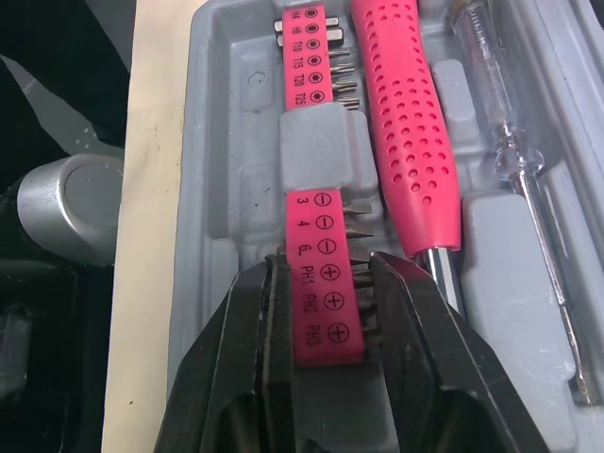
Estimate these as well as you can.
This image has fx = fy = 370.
The extra depth of the spot at (164, 21) over the spot at (419, 225) is 7.4 centimetres.
Between the spot at (298, 25) and the spot at (189, 272), the one more in the foreground is the spot at (189, 272).
Looking through the camera, the pink bit holder at (319, 310) is about 8.9 centimetres away.
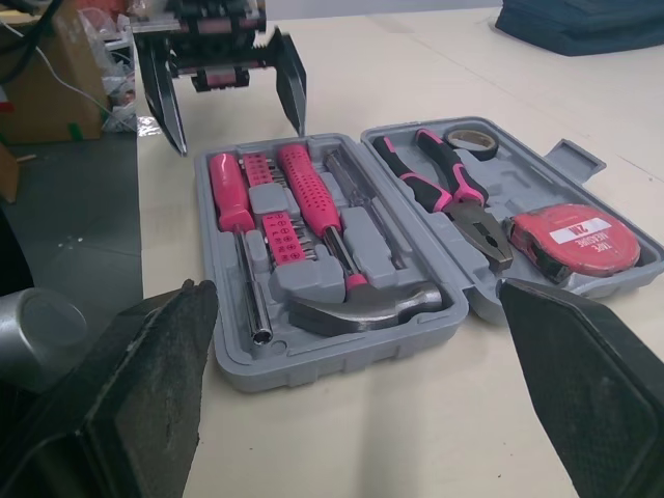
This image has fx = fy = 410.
The extra depth of the tape roll at (471, 137) over the hammer at (364, 307) is 15.1 centimetres.
Between the pink tape measure at (570, 238) and the spot at (194, 397), the one more in the foreground is the spot at (194, 397).
Looking through the camera, the spot at (186, 330) is about 8.0 centimetres away.
